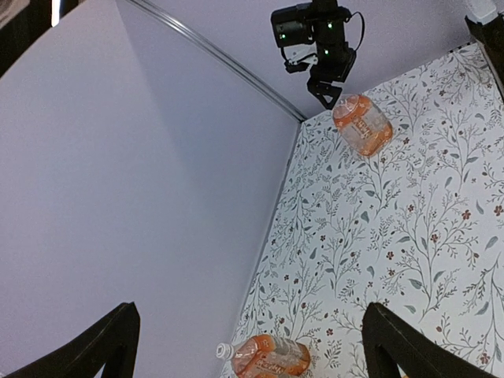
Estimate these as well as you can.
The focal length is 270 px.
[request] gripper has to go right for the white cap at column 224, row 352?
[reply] no
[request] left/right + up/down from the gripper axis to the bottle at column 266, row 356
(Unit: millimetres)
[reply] It's 30 mm to the right and 377 mm down.
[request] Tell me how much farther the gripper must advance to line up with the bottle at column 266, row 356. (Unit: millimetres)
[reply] Estimated 187 mm.
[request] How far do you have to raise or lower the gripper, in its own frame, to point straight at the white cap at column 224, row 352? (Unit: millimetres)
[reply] Roughly 351 mm down.
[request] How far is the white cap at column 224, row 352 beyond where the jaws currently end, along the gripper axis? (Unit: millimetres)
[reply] About 180 mm, forward only.
